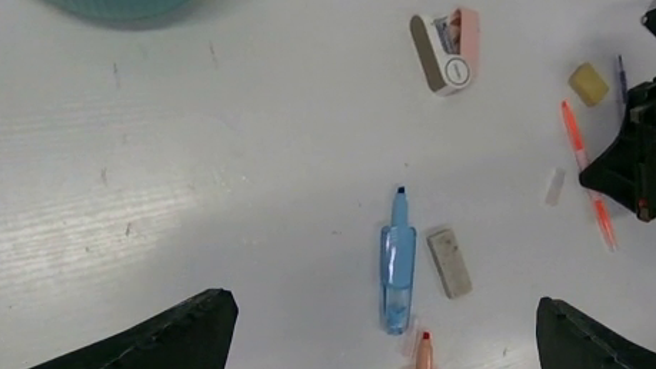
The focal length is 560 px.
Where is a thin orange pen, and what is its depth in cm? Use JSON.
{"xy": [602, 216], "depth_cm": 51.7}
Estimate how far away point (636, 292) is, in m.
0.533
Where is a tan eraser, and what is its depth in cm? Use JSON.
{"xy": [586, 83], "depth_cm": 49.6}
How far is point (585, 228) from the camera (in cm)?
50.9
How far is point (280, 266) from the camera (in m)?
0.410
